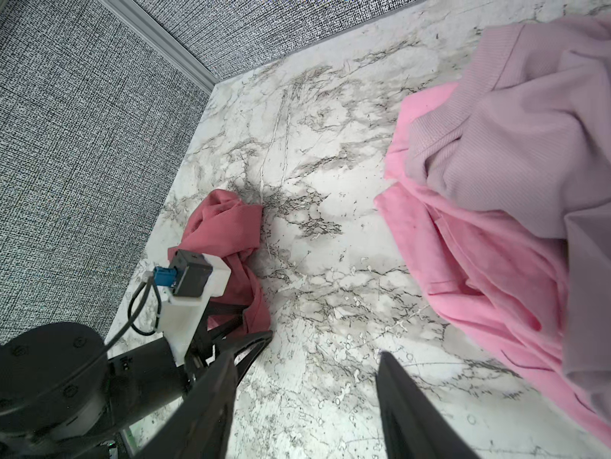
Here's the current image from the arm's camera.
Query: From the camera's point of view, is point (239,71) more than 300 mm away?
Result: yes
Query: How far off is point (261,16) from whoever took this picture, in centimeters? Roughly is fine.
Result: 50 cm
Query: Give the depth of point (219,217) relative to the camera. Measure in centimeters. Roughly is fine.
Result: 34 cm
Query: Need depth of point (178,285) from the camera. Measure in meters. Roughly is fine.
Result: 0.23 m
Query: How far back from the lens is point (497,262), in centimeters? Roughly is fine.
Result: 18 cm
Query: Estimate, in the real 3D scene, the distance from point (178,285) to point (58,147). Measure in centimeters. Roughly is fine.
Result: 58 cm
